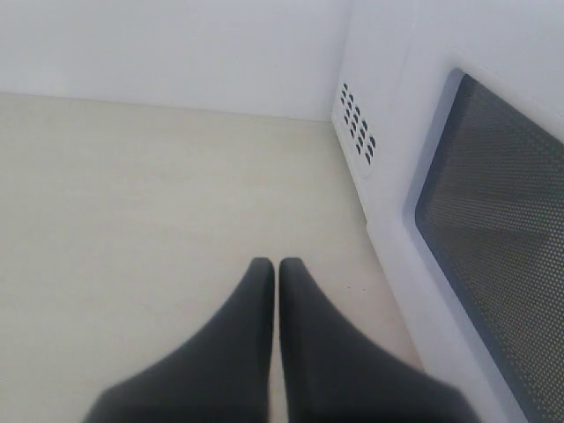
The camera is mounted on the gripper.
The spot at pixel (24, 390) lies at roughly 25.6 cm from the camera.
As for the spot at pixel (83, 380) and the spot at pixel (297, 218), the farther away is the spot at pixel (297, 218).
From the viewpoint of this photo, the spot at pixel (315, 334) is 7.5 cm away.
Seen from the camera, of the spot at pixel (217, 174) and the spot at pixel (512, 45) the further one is the spot at pixel (217, 174).
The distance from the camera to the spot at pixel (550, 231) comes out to 19.7 cm.
